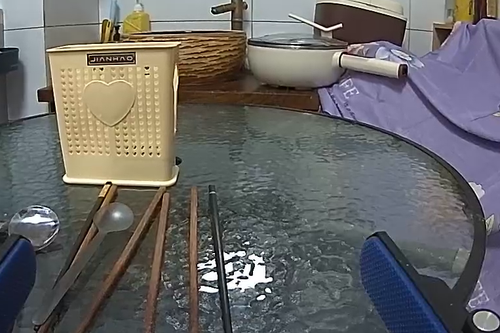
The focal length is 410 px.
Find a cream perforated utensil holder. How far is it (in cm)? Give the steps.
Location: (115, 93)
Edge pixels: (56, 114), (175, 114)
Apparent span = 175 - 56 = 119 px
True span ≈ 13.5 cm
Depth = focal length * true span / apparent span = 410 * 13.5 / 119 = 46.5 cm
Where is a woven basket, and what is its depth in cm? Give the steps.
Location: (209, 54)
Edge pixels: (185, 31), (185, 82)
Apparent span = 82 - 31 = 51 px
True span ≈ 13.9 cm
Depth = focal length * true span / apparent span = 410 * 13.9 / 51 = 111.7 cm
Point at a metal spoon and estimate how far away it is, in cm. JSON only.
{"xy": [118, 217], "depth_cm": 35.2}
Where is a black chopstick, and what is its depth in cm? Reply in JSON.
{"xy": [213, 196], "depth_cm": 41.4}
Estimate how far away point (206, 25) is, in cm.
146.1
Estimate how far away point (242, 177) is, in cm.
47.2
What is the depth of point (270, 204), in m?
0.402
